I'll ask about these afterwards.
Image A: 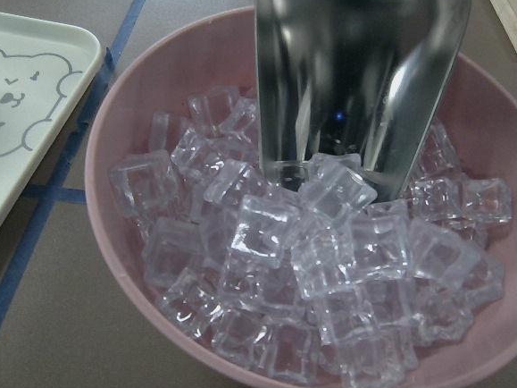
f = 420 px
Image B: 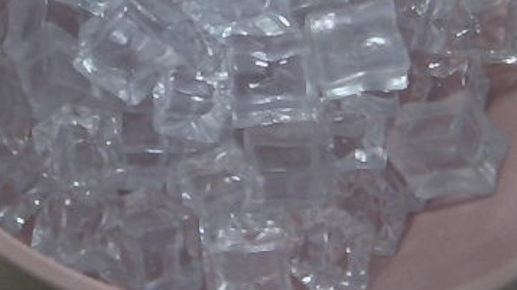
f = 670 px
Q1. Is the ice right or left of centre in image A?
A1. left

